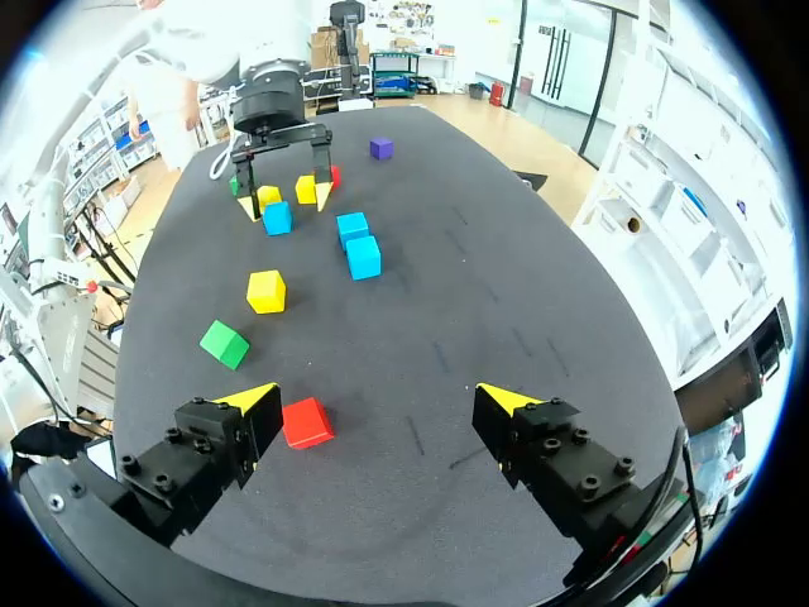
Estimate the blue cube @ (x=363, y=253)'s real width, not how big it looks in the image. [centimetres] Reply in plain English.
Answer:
Best guess: 3.1cm.
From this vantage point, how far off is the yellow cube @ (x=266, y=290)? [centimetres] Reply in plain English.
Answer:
That's 23.1cm.
